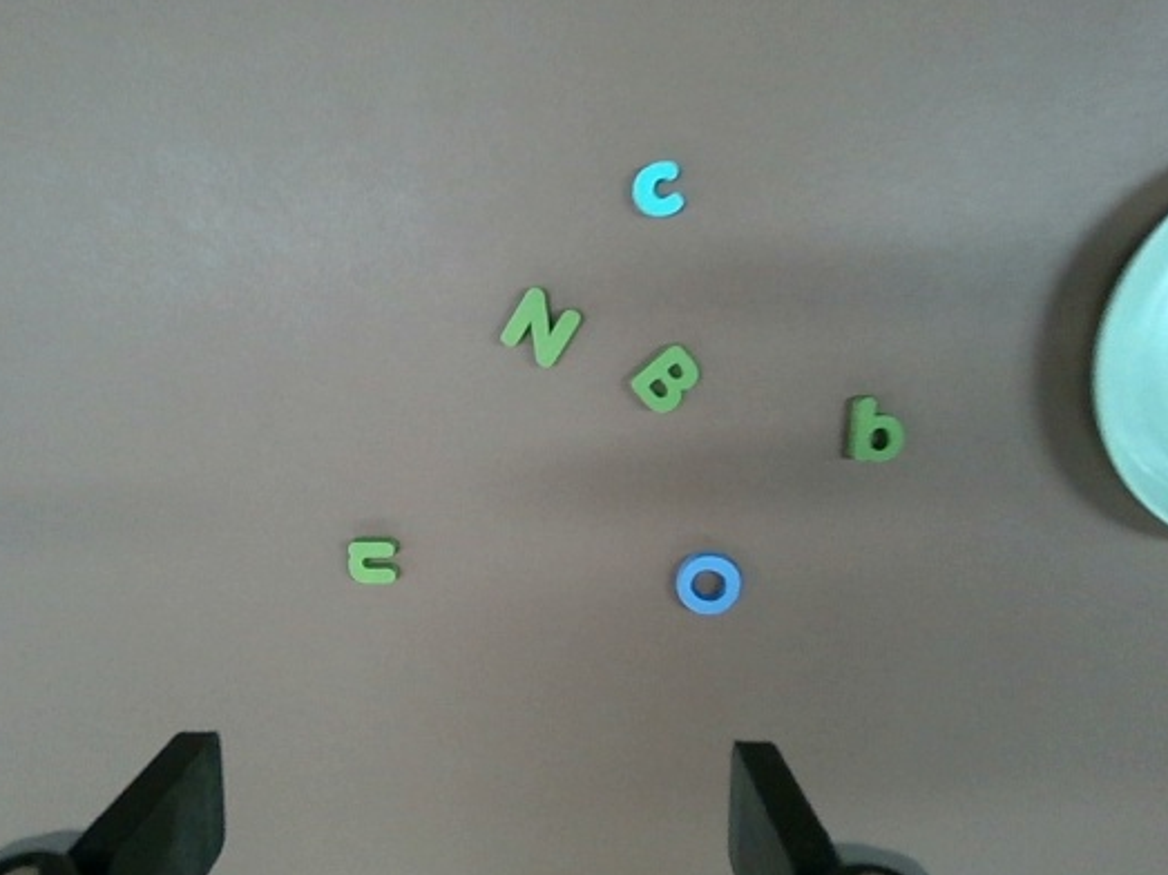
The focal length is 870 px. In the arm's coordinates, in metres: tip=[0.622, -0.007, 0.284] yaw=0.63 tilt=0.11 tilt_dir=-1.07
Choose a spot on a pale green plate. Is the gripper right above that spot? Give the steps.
Pale green plate: at (1166, 344)
Going straight down, the gripper lands at: (519, 464)
Gap right in the image ≈ 0.321 m
Gap up in the image ≈ 0.057 m
Image right, in the arm's axes = (cos(yaw), sin(yaw)) = (cos(0.63), sin(0.63)) = (0.808, 0.589)
Image up, in the arm's axes = (-sin(yaw), cos(yaw)) = (-0.589, 0.808)
Move = gap right * image right + gap up * image up = 0.321 * (0.808, 0.589) + 0.057 * (-0.589, 0.808) = (0.226, 0.235) m
Target = tip + move = (0.622, -0.007) + (0.226, 0.235) = (0.848, 0.228) m
Distance to move = sqrt(0.226^2 + 0.235^2) = 0.326 m
Lined up (within 0.02 m)? 0.326 >= 0.02, so no
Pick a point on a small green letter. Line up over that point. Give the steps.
Small green letter: at (671, 373)
Going straight down, the gripper lands at: (519, 464)
Gap right in the image ≈ 0.077 m
Gap up in the image ≈ 0.046 m
Image right, in the arm's axes = (cos(yaw), sin(yaw)) = (cos(0.63), sin(0.63)) = (0.808, 0.589)
Image up, in the arm's axes = (-sin(yaw), cos(yaw)) = (-0.589, 0.808)
Move = gap right * image right + gap up * image up = 0.077 * (0.808, 0.589) + 0.046 * (-0.589, 0.808) = (0.035, 0.083) m
Target = tip + move = (0.622, -0.007) + (0.035, 0.083) = (0.657, 0.076) m
Distance to move = sqrt(0.035^2 + 0.083^2) = 0.090 m
Lined up already (within 0.02 m)? 0.090 >= 0.02, so no
